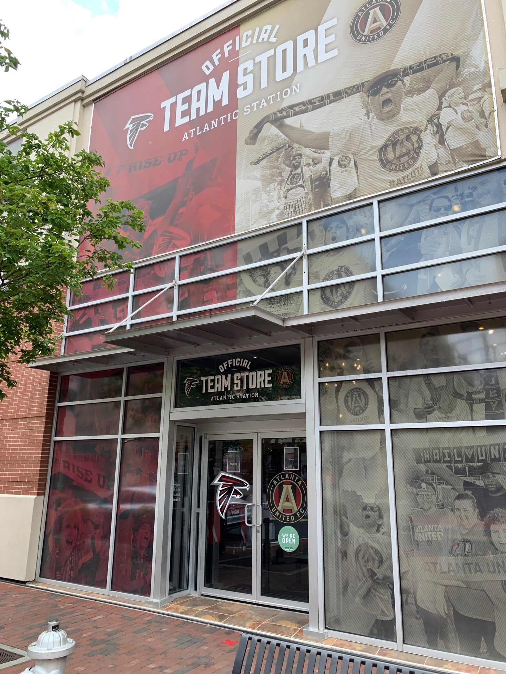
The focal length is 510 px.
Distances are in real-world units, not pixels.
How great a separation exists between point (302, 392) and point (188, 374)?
2.22m

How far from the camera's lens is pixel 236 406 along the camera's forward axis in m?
7.87

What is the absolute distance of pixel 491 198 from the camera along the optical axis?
20.8 ft

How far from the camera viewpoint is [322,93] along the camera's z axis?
809 cm

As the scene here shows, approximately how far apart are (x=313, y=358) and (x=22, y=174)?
495cm

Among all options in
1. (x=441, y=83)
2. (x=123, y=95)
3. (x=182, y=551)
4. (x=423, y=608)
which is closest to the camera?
(x=423, y=608)

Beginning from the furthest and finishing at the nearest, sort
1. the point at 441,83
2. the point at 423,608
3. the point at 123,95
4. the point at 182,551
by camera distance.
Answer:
the point at 123,95 > the point at 182,551 > the point at 441,83 > the point at 423,608

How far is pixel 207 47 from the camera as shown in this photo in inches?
388

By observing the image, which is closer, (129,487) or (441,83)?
(441,83)

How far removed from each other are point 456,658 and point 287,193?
6529mm

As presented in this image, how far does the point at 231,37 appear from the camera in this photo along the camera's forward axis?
9.54 metres

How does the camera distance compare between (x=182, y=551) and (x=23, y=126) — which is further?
(x=23, y=126)

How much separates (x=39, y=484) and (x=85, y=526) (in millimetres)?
1447

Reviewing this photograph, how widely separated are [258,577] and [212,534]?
1061 millimetres

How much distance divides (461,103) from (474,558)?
18.7 feet

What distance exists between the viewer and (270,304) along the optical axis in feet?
25.5

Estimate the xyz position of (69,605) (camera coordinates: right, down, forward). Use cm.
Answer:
(-285, 417, 792)

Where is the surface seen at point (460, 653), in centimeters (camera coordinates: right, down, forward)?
(227, 347, 557)

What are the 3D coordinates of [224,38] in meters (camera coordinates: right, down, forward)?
(-0.54, -5.65, 9.65)

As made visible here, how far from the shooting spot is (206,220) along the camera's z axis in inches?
351

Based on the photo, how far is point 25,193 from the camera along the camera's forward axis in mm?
6648

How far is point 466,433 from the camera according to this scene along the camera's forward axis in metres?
6.04

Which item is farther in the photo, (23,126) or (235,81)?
(23,126)
